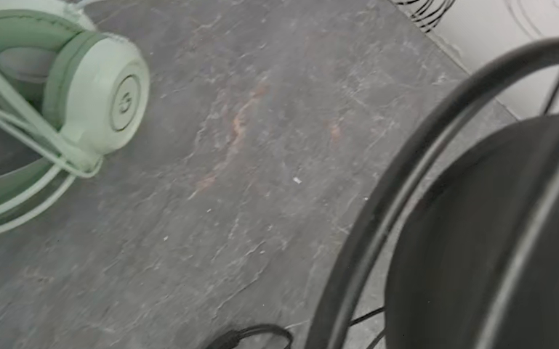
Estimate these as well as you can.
How far from the camera would you say the point at 161,11 is?
A: 26 inches B: 40 inches
A
So how far away from us is the point at 326,29 in this picture?
A: 69 inches B: 109 inches C: 43 inches D: 27 inches
D
What depth does the camera see the point at 279,329 at?
A: 4 inches B: 19 inches C: 41 inches D: 9 inches
B
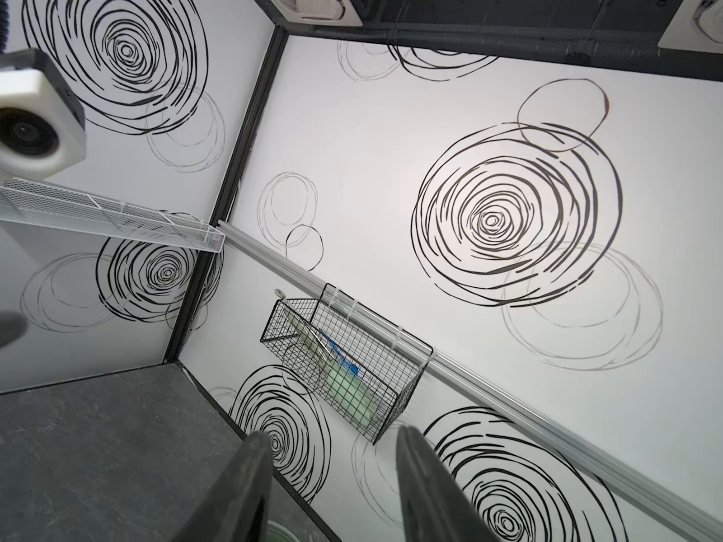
How far from the camera would you say the point at 504,328 is?
A: 87 inches B: 55 inches C: 35 inches D: 22 inches
D
So how far away from us is the point at 225,305 in this picture?
A: 16 inches B: 76 inches C: 166 inches D: 34 inches
D
What depth does the camera see the point at 53,421 at?
A: 21 inches B: 13 inches C: 35 inches
A
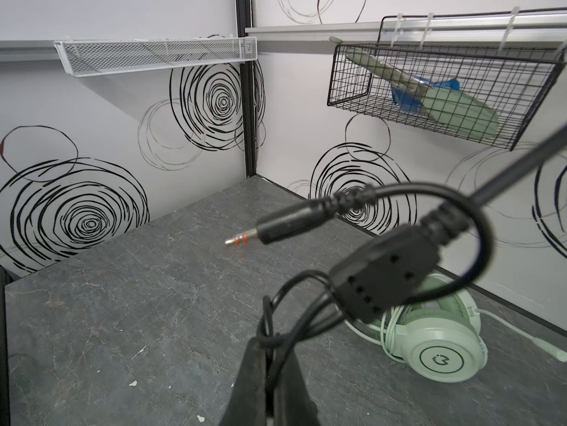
How far from the camera would you say the point at 61,315 is?
A: 48 inches B: 28 inches C: 16 inches
C
So how far away from us is the point at 7,294 in this picture?
A: 10 inches B: 17 inches
B
What depth does the camera see the point at 436,363 at?
A: 14 inches B: 10 inches
A
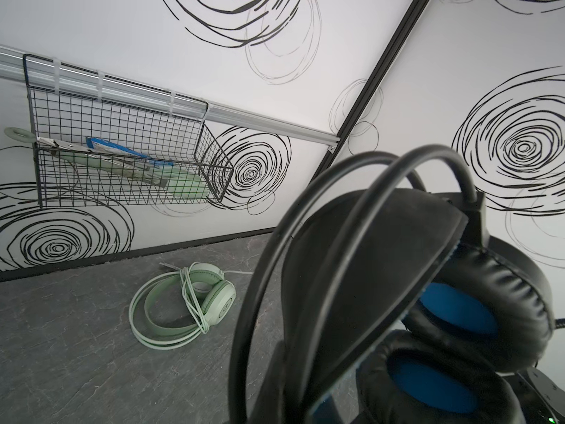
How far from the camera would you say the point at 124,56 is?
A: 25 inches B: 17 inches
B
So how far away from us is the point at 540,35 in this picture?
A: 14 inches B: 20 inches
B
What depth does the camera see the point at 173,250 at?
A: 18 inches B: 30 inches C: 11 inches
B
